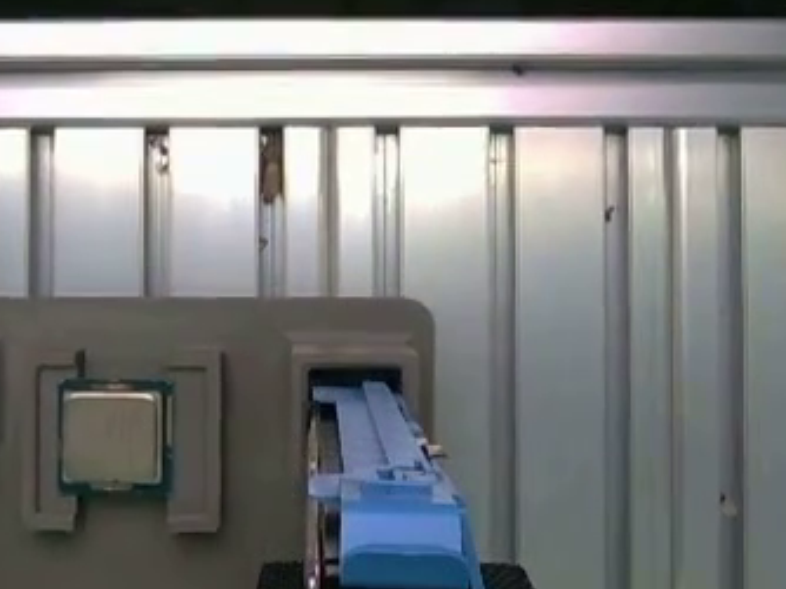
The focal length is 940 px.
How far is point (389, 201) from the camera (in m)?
0.327
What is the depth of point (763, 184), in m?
0.326
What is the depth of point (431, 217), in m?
0.325
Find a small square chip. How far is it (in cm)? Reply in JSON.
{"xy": [111, 420], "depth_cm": 30.1}
